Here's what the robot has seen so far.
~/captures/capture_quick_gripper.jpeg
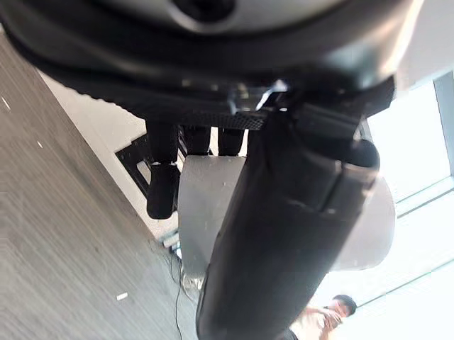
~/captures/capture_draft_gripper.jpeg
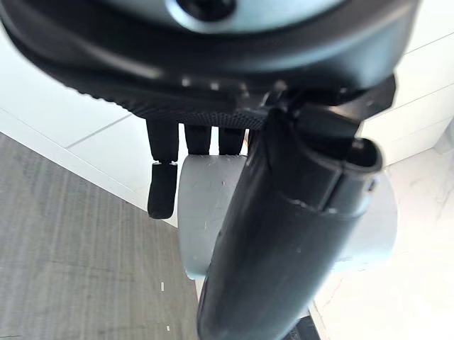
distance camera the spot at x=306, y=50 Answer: 43 millimeters
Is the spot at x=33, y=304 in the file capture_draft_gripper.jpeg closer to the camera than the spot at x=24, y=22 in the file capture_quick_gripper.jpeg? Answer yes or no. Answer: No
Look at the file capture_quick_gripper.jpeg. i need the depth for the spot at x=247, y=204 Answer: 56 millimeters
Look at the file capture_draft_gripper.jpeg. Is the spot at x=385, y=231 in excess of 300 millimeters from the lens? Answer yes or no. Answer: No
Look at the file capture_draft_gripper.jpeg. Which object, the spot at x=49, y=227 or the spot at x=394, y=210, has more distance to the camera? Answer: The spot at x=49, y=227
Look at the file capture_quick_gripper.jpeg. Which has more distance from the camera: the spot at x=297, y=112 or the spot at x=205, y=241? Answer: The spot at x=205, y=241
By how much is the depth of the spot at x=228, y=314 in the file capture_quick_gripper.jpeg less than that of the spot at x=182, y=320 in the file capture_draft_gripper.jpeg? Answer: 1248 millimeters
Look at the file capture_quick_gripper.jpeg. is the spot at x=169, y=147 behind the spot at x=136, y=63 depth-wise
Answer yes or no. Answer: Yes
